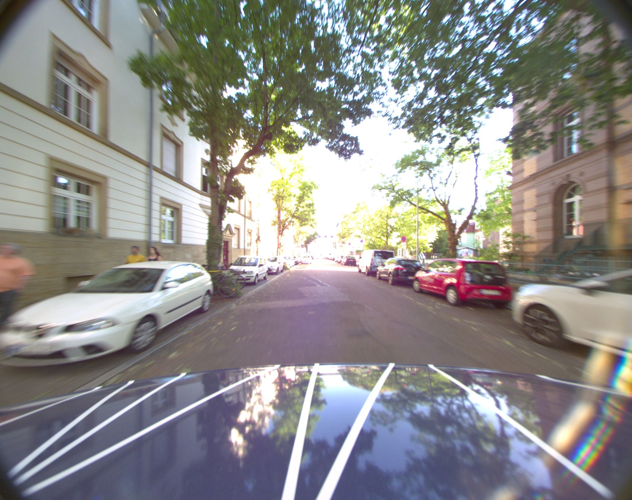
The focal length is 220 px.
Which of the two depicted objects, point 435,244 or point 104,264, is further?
point 435,244

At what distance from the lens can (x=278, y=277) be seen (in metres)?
16.5

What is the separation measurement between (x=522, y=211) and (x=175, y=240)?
22.3m

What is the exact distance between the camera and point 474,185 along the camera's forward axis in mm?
15388

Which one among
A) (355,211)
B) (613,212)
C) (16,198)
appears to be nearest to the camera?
(16,198)

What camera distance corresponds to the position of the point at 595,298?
3137 mm

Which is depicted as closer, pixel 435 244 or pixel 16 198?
pixel 16 198

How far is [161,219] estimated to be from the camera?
32.9 ft

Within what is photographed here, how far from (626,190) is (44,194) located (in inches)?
821

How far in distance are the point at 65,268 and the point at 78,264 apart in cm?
36

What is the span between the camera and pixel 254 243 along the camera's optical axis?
24.0 m

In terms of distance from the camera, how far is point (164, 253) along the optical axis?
32.2 ft

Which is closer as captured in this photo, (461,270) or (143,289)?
(143,289)

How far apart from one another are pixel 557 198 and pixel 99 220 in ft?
72.3

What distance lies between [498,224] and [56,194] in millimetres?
37481

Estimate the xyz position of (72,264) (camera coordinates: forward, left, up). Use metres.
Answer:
(6.11, 6.75, -0.33)

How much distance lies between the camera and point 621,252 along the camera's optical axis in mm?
8773

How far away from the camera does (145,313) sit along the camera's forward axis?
3.84m

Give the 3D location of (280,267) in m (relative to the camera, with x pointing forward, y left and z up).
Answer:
(18.26, 3.02, -1.25)

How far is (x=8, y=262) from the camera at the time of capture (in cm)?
431

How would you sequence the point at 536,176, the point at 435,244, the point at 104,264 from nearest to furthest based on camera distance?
the point at 104,264, the point at 536,176, the point at 435,244

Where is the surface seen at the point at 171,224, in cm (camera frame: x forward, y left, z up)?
(1085, 713, 137)

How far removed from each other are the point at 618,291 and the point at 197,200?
1487cm
